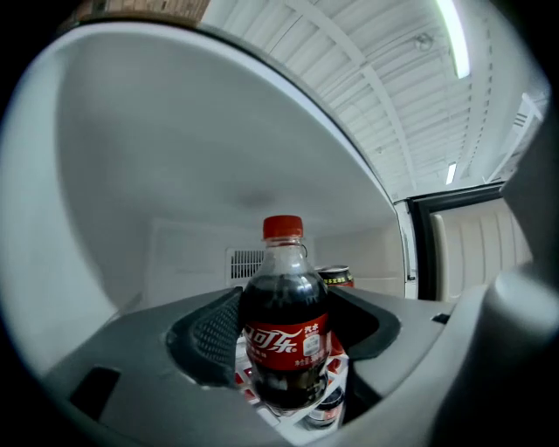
foreground pick, the bottle at (281, 287) vs the spot at pixel (384, 150) ... The bottle at (281, 287)
greater camera distance (the spot at pixel (251, 151), the spot at pixel (316, 202)) ... The spot at pixel (316, 202)
depth to the spot at pixel (226, 237) ... 20.6 cm
closest to lens, the spot at pixel (211, 272) or the spot at pixel (337, 164) ... The spot at pixel (337, 164)
